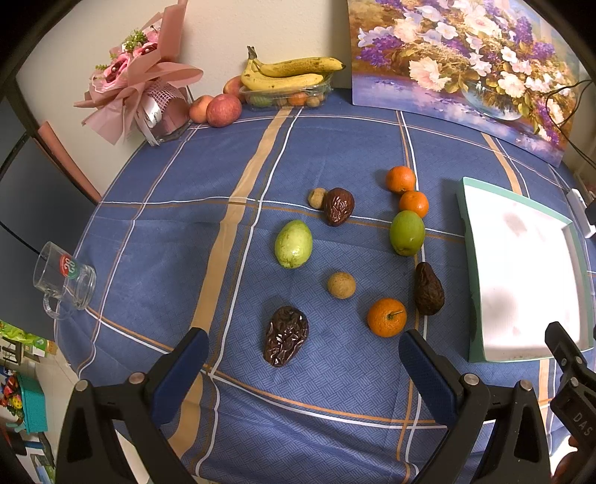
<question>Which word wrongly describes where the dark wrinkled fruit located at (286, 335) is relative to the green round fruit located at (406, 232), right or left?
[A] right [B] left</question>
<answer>A</answer>
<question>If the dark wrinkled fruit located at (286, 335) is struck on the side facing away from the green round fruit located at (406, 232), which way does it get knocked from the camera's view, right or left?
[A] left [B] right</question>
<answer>B</answer>
